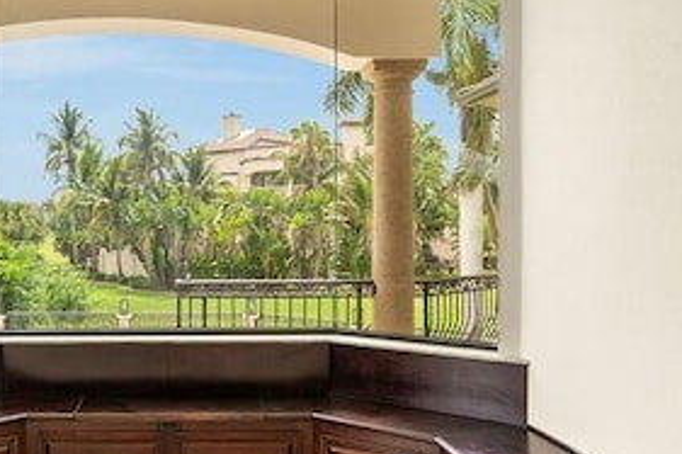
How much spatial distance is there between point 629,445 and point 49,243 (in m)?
2.95

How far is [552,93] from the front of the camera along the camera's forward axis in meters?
3.91

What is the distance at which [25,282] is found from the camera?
15.1ft

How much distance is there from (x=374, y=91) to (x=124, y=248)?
62.6 inches

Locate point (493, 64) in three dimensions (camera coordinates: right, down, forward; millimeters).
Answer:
(687, -760, 4353)

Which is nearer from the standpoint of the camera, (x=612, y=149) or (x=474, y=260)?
(x=612, y=149)

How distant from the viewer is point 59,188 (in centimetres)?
467

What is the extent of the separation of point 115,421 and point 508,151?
2.25 metres

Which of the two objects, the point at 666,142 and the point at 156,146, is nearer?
the point at 666,142

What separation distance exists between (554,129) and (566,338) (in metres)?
0.85

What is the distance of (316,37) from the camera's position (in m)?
4.94

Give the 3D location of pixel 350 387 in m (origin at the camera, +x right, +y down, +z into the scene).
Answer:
(0.03, 0.84, 4.74)

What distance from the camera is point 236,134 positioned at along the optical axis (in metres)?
4.88

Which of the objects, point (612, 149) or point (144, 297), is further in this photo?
point (144, 297)

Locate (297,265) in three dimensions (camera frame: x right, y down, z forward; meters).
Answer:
(-0.25, 0.21, 4.92)

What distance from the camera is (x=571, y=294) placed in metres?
3.76

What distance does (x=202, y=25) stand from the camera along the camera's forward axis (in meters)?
4.84

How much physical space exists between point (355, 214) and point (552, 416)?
4.91 feet

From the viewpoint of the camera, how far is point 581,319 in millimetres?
3686

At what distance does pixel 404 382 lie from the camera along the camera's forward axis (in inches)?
179

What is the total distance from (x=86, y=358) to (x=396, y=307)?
65.2 inches
